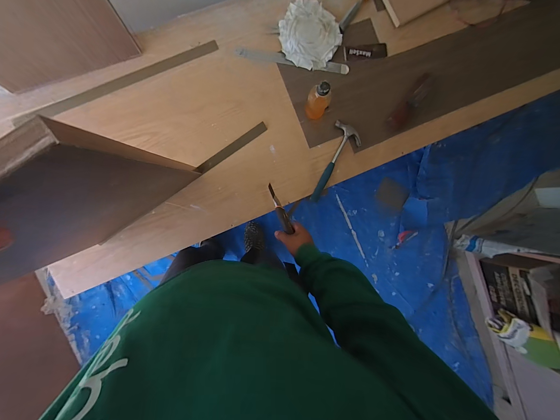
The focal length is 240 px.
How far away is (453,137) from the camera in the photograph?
1.387m

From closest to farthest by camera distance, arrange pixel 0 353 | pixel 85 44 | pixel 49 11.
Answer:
pixel 49 11 < pixel 85 44 < pixel 0 353

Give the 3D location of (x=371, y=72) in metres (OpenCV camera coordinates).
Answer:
(0.278, -0.419, 0.729)

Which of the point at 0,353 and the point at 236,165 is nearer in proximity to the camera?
the point at 236,165

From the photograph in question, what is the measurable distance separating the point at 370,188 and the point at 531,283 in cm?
80.2

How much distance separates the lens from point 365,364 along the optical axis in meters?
0.303

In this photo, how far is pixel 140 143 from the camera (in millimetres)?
673

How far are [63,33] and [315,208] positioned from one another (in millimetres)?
1119

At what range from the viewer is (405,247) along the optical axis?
1.370 meters

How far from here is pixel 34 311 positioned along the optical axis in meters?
1.111

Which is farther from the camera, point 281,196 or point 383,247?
point 383,247

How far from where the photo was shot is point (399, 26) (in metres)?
0.727

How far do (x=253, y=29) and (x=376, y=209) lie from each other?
105.6 cm

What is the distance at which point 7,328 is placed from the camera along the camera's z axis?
1009 millimetres

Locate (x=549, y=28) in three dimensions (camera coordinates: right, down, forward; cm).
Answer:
(94.1, -63.3, 83.6)

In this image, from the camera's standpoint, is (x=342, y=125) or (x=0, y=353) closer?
(x=342, y=125)

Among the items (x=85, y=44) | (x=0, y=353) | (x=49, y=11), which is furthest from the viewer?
(x=0, y=353)

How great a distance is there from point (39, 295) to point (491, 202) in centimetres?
248.3

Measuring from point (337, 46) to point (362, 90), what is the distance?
14.3cm

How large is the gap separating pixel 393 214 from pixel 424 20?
0.918 m

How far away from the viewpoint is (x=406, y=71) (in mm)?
719

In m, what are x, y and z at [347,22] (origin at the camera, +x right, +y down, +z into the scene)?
(0.201, -0.559, 0.713)

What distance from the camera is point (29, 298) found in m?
1.086
